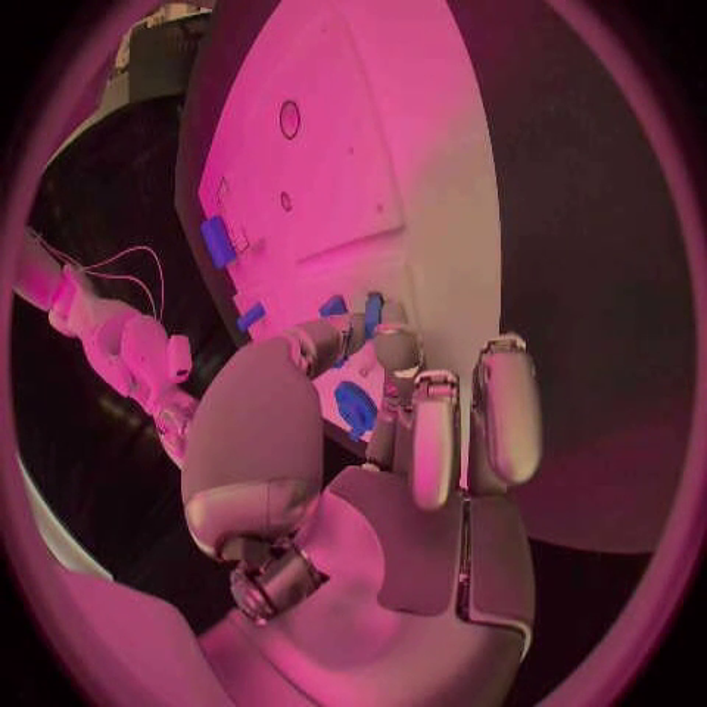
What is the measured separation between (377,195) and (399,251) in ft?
0.10

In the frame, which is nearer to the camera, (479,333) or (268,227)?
(479,333)

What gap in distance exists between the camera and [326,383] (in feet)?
0.88

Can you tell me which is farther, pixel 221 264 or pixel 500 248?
pixel 221 264

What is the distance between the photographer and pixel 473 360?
0.378ft

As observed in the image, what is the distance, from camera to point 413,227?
9.9 centimetres

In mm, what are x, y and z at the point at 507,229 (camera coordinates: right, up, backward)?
(71, 47, -71)

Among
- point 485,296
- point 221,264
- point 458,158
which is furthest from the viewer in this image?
point 221,264

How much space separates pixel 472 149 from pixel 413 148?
29 mm

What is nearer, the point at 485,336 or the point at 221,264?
the point at 485,336

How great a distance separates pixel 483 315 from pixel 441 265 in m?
0.03

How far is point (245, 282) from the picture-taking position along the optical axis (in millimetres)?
264

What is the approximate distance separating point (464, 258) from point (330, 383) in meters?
0.20

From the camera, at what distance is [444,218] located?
87 mm

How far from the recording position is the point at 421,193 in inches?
3.41

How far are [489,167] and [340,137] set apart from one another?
0.255 feet

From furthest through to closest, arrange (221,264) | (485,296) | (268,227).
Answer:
(221,264)
(268,227)
(485,296)

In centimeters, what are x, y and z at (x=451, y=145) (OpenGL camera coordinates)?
(4.4, 7.6, -6.6)

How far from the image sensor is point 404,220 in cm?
9.8

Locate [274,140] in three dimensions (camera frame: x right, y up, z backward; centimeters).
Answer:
(-6.0, 12.6, -10.9)

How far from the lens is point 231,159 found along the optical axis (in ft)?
0.48

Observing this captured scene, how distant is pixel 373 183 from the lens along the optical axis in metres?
0.09

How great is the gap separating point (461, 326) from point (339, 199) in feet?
0.32
